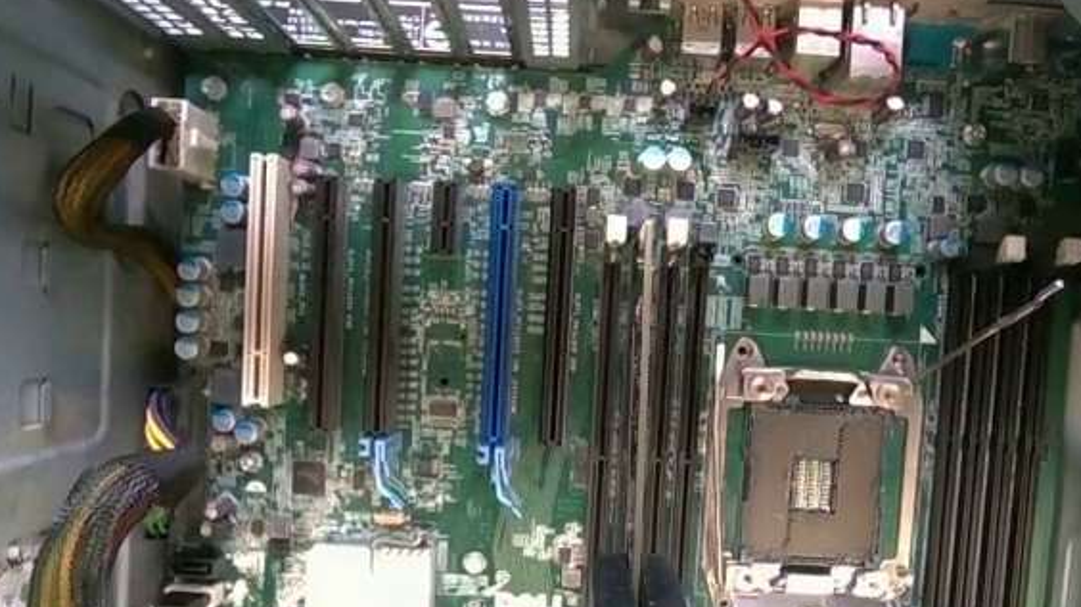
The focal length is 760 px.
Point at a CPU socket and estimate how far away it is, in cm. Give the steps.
Position in the image: (815, 472)
Edges: (710, 475), (914, 490)
Size in the image = sqrt((914 - 710)**2 + (490 - 475)**2) = 205 px
True size ~ 7.7 cm
Depth = focal length * true size / size in the image = 760 * 7.7 / 205 = 28.5 cm
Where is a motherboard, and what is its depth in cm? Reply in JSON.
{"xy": [437, 376], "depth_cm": 26.9}
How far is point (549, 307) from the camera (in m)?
0.26
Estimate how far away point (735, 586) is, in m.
0.27
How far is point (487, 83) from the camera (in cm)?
26.3
